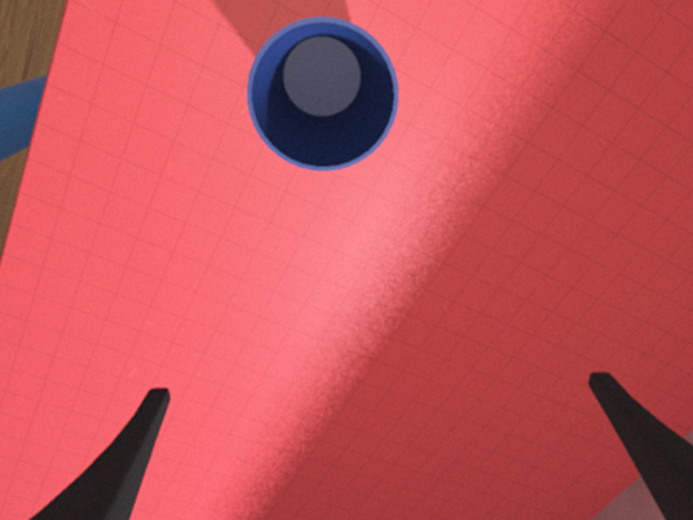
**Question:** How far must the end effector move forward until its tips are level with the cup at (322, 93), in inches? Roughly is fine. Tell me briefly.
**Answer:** To be level with the cup at (322, 93), the gripper must still advance 11 inches.

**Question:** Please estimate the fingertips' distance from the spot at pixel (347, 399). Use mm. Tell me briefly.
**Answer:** The straight-line distance between the gripper tips and the spot at pixel (347, 399) is 415 millimeters.

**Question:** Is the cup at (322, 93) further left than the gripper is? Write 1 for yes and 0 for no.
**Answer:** 1

